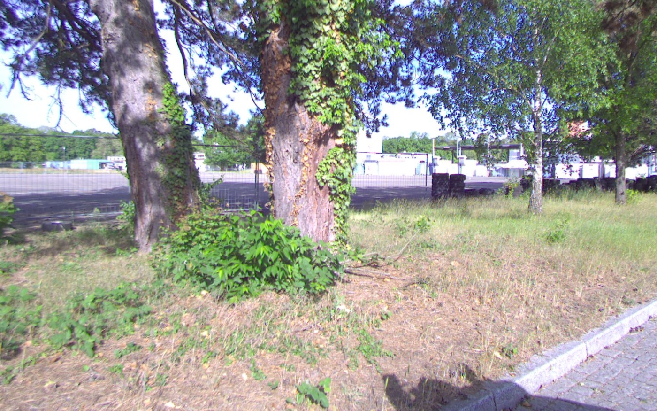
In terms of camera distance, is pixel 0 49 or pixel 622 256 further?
pixel 0 49

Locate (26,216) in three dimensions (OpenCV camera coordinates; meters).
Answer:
(-8.04, 0.27, 12.70)

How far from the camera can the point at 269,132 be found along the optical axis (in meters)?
4.88

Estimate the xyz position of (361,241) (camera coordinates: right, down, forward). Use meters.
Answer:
(0.50, 0.51, 7.04)

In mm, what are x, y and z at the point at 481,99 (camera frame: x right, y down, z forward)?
(4500, -3005, 13437)

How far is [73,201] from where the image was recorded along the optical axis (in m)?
17.6

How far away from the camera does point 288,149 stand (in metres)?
4.62

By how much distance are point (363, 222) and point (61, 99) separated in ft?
26.1

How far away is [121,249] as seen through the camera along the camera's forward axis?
6.67 m

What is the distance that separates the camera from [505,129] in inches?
610

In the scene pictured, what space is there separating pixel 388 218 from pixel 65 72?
850 centimetres

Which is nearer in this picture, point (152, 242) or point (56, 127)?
point (152, 242)

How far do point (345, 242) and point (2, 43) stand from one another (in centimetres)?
1127

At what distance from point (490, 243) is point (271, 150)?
419 centimetres

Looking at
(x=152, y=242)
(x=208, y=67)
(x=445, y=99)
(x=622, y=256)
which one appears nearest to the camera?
(x=152, y=242)

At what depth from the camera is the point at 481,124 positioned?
13.1m

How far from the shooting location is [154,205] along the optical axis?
5794 mm

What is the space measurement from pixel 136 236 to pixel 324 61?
337cm

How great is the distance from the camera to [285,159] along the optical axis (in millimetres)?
4666

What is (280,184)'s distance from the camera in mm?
4754

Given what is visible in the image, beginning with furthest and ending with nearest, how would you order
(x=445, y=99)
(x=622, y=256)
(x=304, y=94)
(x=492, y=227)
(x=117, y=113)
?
(x=445, y=99)
(x=492, y=227)
(x=622, y=256)
(x=117, y=113)
(x=304, y=94)

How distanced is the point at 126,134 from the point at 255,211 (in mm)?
2513

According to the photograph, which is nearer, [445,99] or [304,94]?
[304,94]
